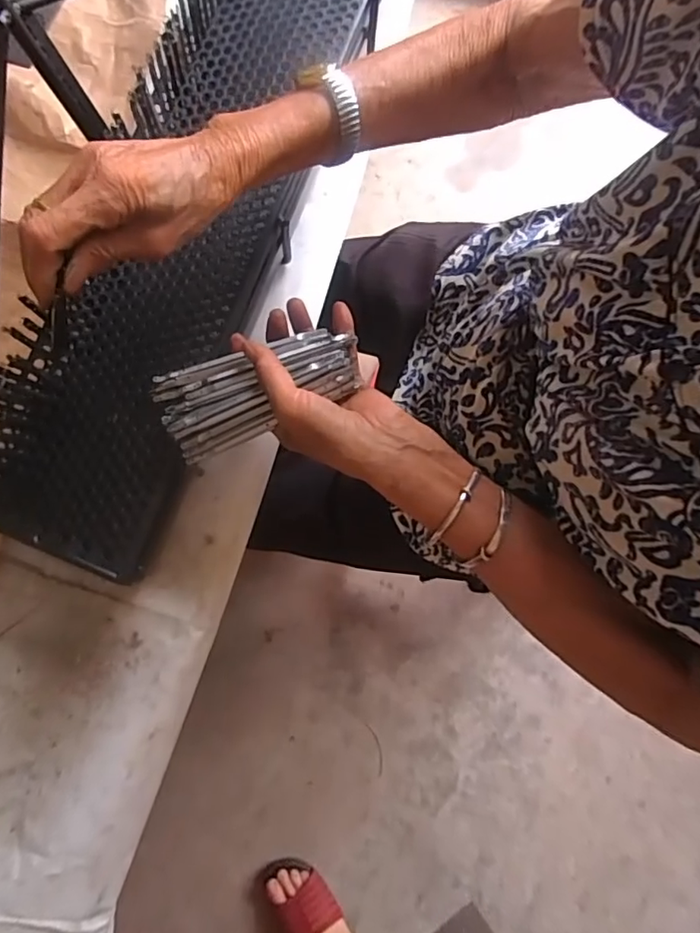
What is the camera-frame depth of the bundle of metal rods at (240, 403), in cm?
39.1
